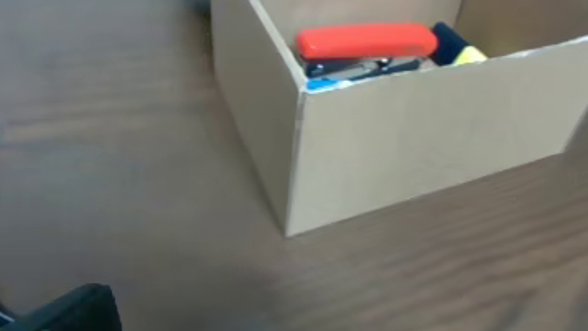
Euclidean the surface at <191, 135>–the surface at <463, 163> - 15.6 centimetres
the surface at <526, 18> → the surface at <145, 73> length - 24.8 centimetres
the surface at <270, 167> distance from viewpoint - 27.0 centimetres
